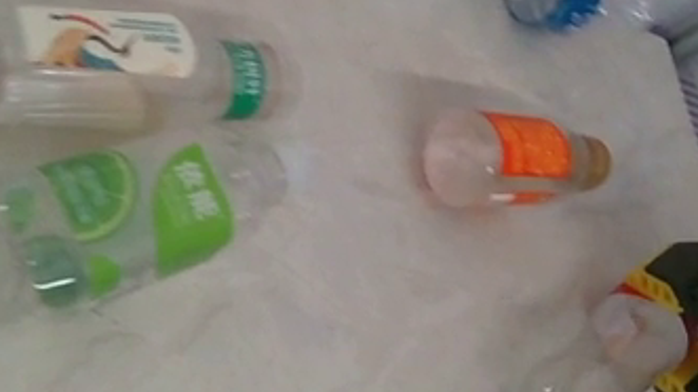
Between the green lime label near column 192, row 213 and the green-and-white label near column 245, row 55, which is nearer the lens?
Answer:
Closer: the green lime label
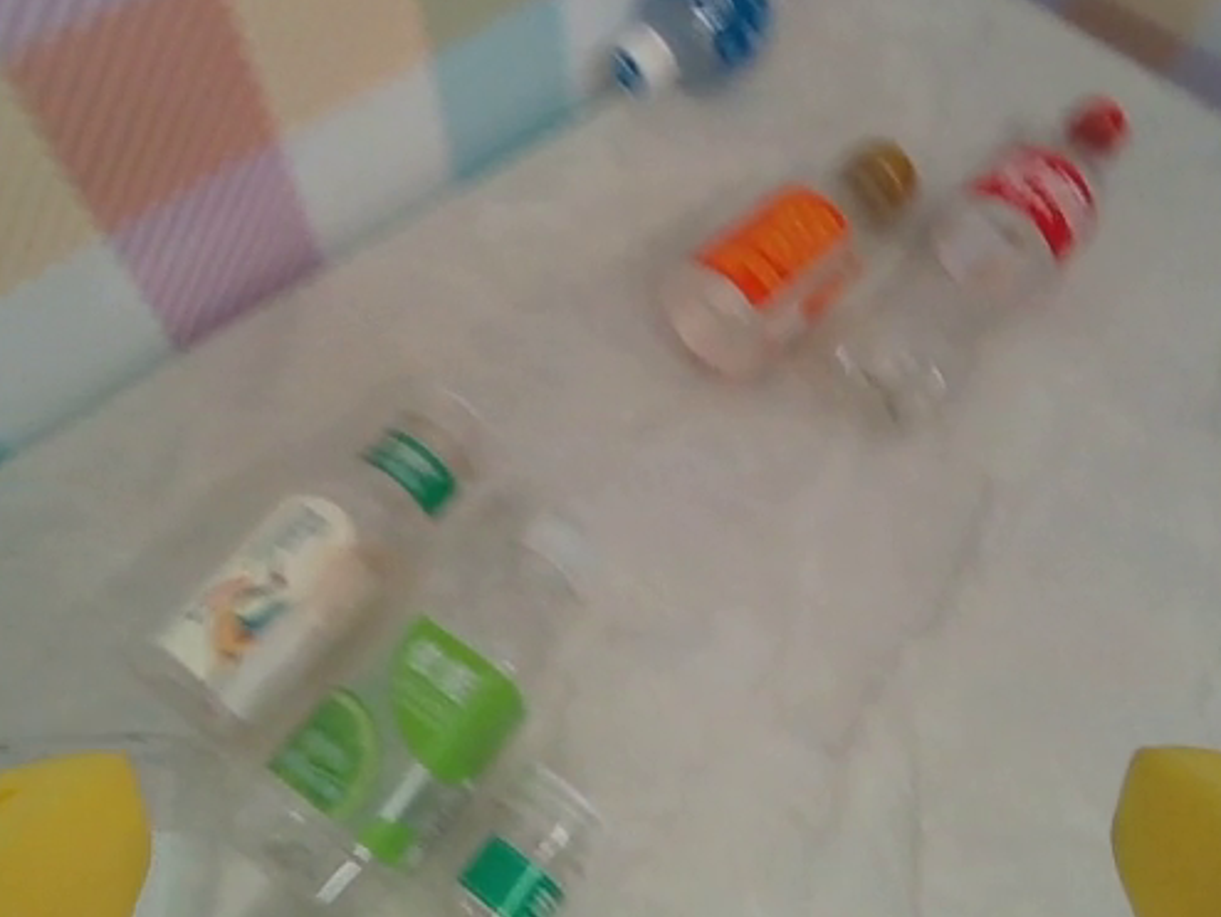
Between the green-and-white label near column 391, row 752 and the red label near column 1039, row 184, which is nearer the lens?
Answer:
Closer: the green-and-white label
